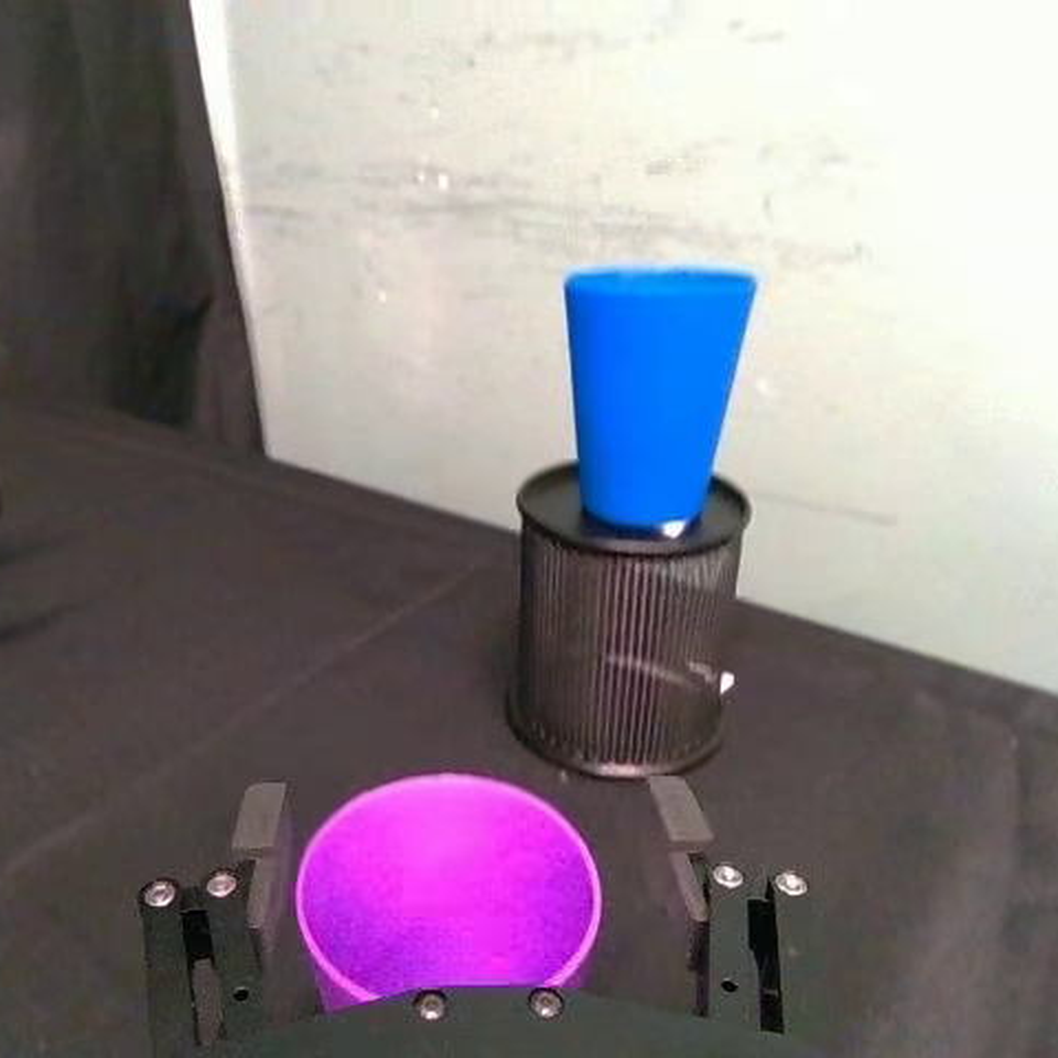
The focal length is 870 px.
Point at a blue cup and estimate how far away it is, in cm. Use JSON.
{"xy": [655, 331], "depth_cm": 26.9}
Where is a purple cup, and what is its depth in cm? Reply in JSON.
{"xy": [444, 880], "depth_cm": 22.0}
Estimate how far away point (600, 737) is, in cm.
32.3
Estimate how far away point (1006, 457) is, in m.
0.574
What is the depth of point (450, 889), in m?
0.221
